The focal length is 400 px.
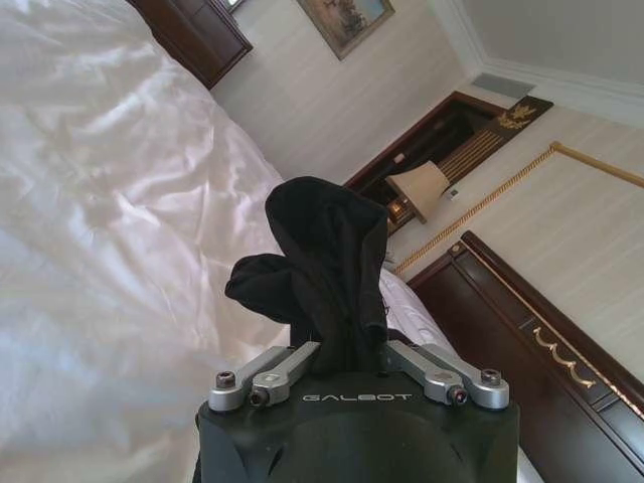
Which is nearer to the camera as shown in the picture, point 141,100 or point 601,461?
point 141,100

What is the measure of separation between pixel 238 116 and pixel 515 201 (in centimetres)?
236.4

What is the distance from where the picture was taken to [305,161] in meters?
3.85

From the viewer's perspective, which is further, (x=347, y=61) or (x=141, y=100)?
(x=347, y=61)

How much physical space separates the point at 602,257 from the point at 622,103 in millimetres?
1178

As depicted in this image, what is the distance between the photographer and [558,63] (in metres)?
2.86

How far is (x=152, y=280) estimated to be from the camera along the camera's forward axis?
18.01 inches

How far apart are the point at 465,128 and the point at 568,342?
2556 mm

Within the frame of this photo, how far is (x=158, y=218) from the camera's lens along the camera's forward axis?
56.0 centimetres

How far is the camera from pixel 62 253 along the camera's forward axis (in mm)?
382

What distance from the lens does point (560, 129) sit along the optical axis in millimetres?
2628

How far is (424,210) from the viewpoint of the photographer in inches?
107.48

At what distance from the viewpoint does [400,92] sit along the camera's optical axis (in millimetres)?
3706

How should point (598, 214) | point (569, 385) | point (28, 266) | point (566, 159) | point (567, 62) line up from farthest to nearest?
point (567, 62) → point (566, 159) → point (598, 214) → point (569, 385) → point (28, 266)

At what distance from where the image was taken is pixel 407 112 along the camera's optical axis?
150.29 inches

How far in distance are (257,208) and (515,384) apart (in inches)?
59.60

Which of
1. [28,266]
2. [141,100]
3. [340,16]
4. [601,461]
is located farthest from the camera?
[340,16]

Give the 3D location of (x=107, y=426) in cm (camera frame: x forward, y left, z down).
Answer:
(30.7, 16.8, 14.0)

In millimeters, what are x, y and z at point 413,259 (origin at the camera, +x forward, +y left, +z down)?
(2751, -622, 86)

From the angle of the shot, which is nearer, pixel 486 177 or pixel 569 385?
pixel 569 385

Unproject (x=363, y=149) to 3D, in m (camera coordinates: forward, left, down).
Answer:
(3.911, -0.400, -0.957)

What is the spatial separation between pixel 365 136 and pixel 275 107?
36.01 inches

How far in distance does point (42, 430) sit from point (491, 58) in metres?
4.16
